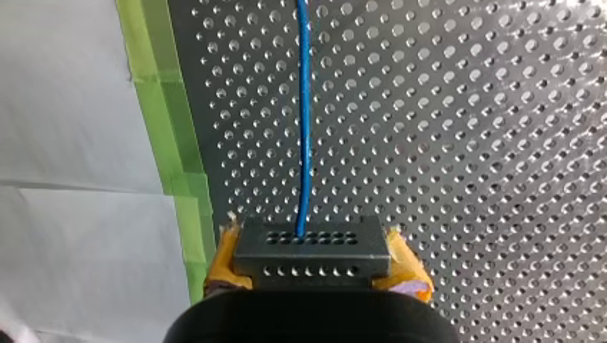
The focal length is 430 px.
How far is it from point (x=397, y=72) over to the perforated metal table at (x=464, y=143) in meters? 0.085 m
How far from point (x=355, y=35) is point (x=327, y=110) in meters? 0.068 m
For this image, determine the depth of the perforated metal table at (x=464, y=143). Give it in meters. 0.371 m
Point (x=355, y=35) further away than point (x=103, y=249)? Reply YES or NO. NO
